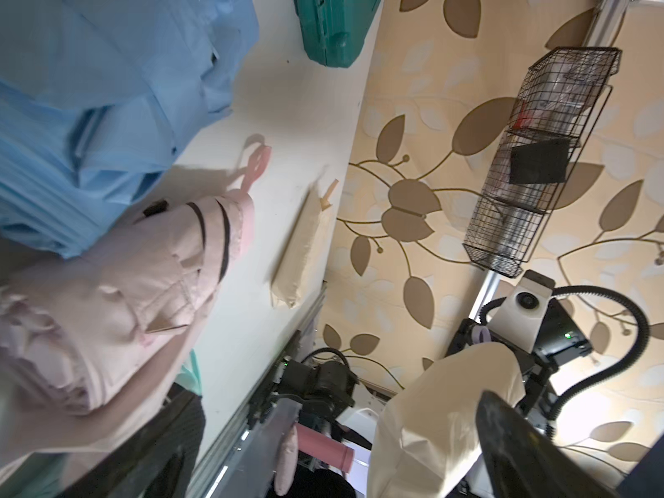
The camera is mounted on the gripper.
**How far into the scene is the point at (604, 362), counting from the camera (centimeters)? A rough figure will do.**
67 cm

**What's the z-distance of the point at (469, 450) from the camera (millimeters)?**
163 mm

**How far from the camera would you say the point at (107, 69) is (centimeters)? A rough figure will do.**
9 cm

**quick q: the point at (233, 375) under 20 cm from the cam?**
No

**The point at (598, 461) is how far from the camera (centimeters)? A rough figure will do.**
74 cm

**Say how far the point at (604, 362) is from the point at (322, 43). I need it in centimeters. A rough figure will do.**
91 cm

